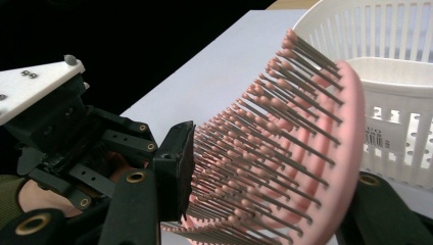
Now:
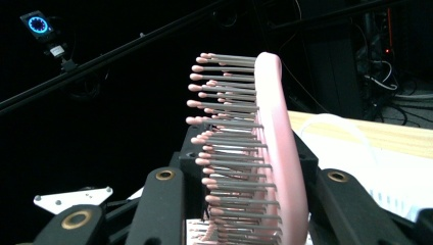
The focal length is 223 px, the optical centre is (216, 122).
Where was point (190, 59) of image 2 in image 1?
out of view
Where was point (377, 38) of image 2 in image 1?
out of view
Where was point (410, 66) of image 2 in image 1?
out of view
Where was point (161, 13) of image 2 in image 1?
out of view
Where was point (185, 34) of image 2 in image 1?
out of view
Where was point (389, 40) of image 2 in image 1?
out of view
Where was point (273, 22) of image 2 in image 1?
out of view
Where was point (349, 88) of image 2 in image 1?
out of view
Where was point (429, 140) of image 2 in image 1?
out of view
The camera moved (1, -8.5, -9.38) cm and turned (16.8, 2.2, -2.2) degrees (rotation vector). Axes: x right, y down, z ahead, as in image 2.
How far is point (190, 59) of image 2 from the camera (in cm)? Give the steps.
Same point in image 1: out of view, so can't triangulate
Depth by eye ~ 112.3 cm
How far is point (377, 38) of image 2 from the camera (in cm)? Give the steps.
Same point in image 1: out of view, so can't triangulate
Depth by eye ~ 133.8 cm
